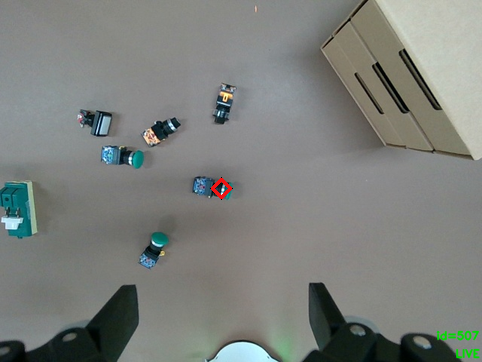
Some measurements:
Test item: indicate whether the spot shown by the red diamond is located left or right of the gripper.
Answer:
left
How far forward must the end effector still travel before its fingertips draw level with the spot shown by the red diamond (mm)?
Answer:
445
